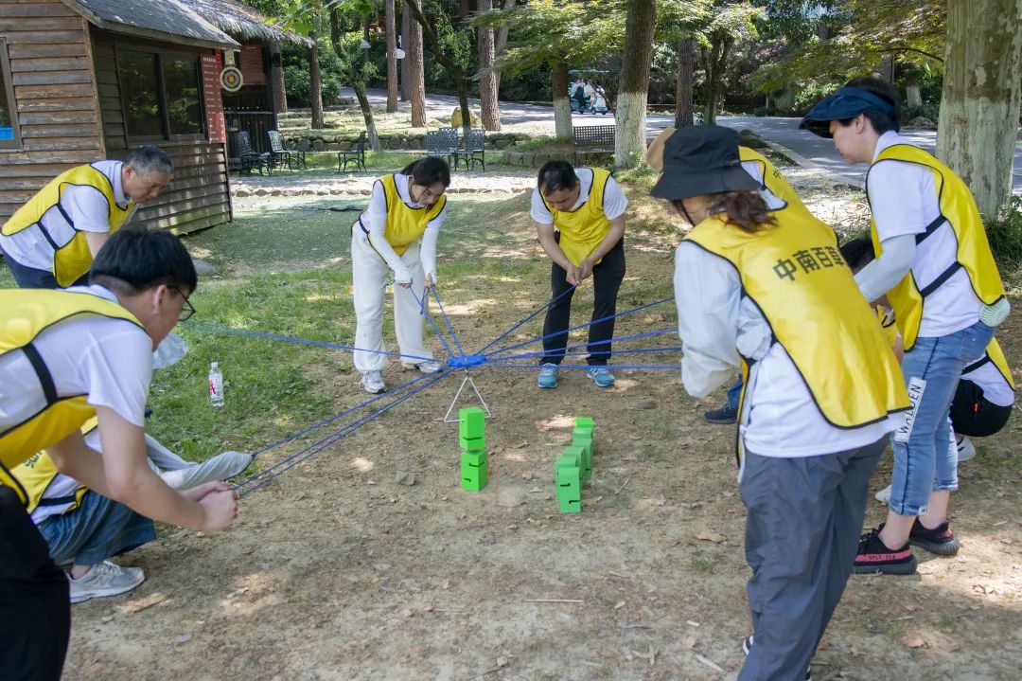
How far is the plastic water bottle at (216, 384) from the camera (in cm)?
553.5
